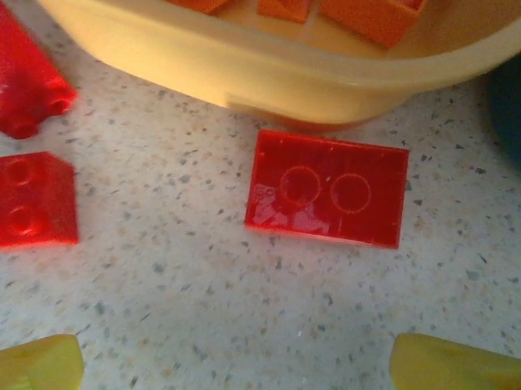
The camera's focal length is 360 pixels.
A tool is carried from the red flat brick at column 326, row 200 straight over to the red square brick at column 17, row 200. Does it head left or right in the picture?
left
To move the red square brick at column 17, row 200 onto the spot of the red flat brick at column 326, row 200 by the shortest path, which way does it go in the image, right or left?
right
